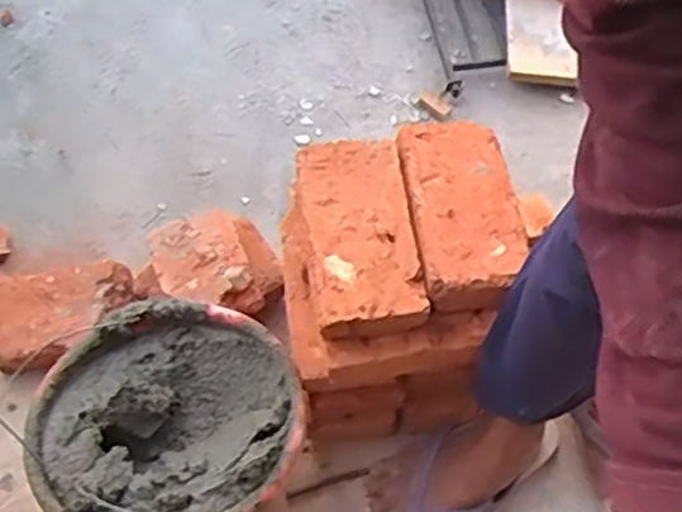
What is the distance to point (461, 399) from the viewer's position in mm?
866

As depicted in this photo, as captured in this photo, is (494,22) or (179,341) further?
(494,22)

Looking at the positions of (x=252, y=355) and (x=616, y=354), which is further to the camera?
(x=252, y=355)

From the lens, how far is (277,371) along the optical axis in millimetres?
778

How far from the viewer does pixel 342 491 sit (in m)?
0.870

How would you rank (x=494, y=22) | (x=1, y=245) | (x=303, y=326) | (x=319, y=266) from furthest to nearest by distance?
(x=494, y=22)
(x=1, y=245)
(x=303, y=326)
(x=319, y=266)

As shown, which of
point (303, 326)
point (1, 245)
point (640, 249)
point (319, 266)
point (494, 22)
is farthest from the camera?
point (494, 22)

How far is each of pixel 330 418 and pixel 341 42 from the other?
7.328 feet

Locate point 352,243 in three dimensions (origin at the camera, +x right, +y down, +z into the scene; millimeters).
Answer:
(10, -11, 733)

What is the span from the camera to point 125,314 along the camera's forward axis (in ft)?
2.539

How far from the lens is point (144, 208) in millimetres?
2461

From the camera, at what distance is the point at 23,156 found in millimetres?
2499

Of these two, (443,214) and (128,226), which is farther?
(128,226)

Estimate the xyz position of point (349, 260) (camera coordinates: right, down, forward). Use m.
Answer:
(0.008, 0.004, 0.725)

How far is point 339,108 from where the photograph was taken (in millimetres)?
2707

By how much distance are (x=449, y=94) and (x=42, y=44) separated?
1.391 metres

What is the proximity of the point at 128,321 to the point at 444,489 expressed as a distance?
1.157ft

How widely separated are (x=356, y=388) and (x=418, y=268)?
17.1cm

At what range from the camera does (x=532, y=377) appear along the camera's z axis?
755 millimetres

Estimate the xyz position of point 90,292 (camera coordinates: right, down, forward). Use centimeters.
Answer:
(-28.2, 4.1, 90.7)

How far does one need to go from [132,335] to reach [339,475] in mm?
276

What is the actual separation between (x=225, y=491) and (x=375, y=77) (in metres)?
2.238

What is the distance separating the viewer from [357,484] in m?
0.873
